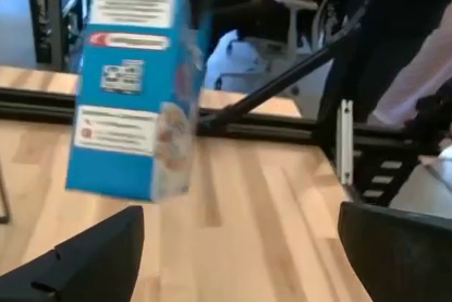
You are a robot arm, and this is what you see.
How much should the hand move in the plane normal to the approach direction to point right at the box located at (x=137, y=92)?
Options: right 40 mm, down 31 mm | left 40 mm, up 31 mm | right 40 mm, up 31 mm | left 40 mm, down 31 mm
left 40 mm, up 31 mm
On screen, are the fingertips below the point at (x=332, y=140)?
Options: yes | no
yes
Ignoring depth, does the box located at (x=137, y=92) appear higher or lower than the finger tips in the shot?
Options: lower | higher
higher
